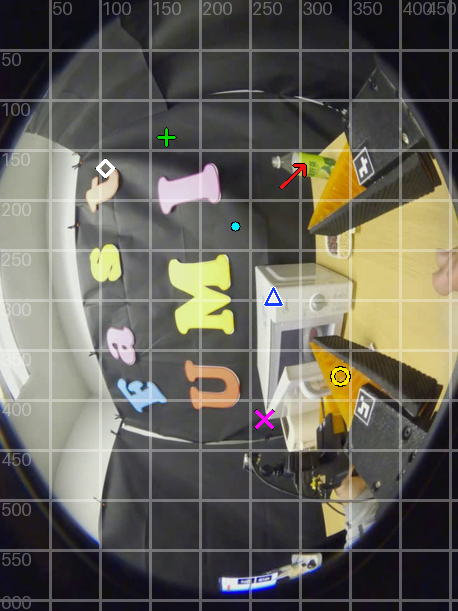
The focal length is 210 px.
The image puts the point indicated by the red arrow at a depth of 367 millimeters.
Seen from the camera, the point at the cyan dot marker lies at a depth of 752 millimeters.
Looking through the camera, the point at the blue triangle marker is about 415 millimeters away.
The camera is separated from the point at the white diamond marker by 687 millimeters.
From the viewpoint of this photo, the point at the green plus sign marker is 637 millimeters away.
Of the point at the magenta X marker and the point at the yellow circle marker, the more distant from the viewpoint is the point at the magenta X marker.
